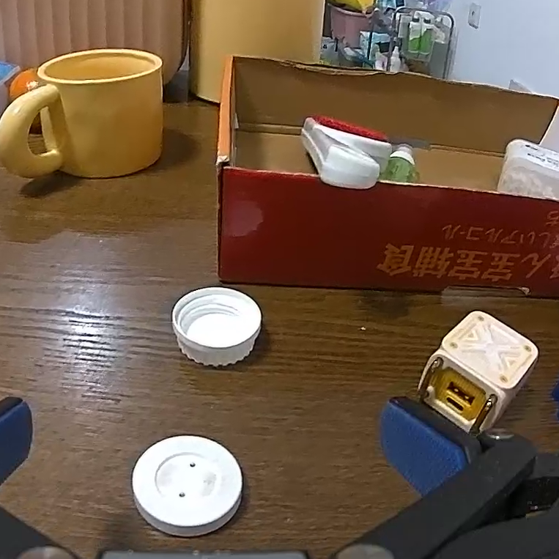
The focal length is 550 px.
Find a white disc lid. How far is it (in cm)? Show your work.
Pixel: (187, 481)
Opposite edges: (132, 486), (242, 486)
Span in pixels = 242 - 132 = 110 px
Physical span ≈ 4.0 cm
Distance = focal length · physical span / span in pixels = 550 · 4.0 / 110 = 20.0 cm
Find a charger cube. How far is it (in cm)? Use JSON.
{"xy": [480, 365], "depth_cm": 20.7}
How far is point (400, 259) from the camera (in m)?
0.282
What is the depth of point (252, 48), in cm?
50.2
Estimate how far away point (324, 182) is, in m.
0.237
